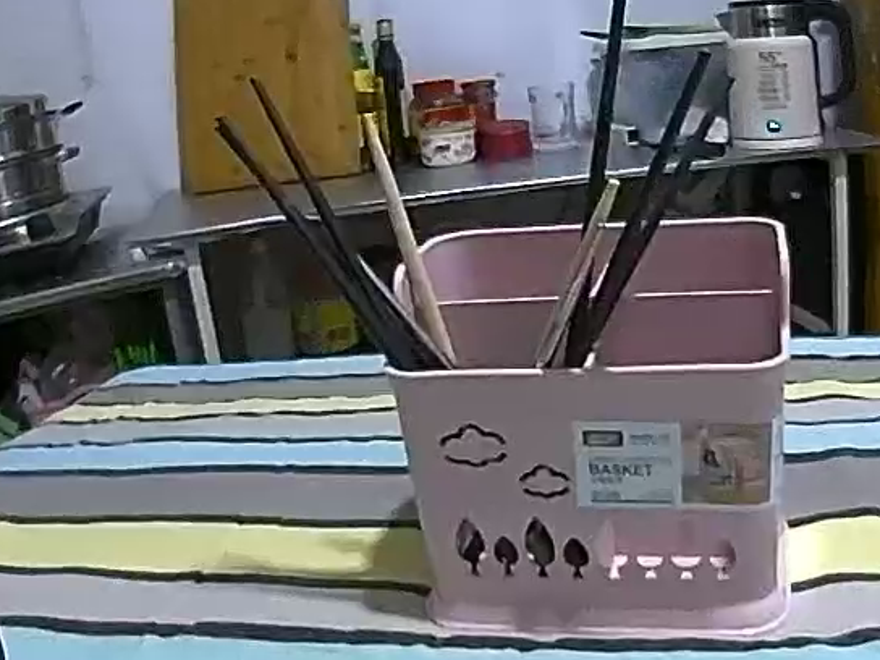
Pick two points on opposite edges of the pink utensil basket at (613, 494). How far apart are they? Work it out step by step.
True size ~ 13.8 cm
Edge pixels: (401, 427), (780, 427)
Size in the image = 780 - 401 = 379 px
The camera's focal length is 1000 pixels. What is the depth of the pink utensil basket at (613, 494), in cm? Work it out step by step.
Distance = focal length * true size / size in the image = 1000 * 13.8 / 379 = 36.4 cm
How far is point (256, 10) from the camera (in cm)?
156.0
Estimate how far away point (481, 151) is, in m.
1.668
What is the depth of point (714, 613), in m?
0.377
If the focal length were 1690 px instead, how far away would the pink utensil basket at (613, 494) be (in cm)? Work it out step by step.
Distance = focal length * true size / size in the image = 1690 * 13.8 / 379 = 61.5 cm
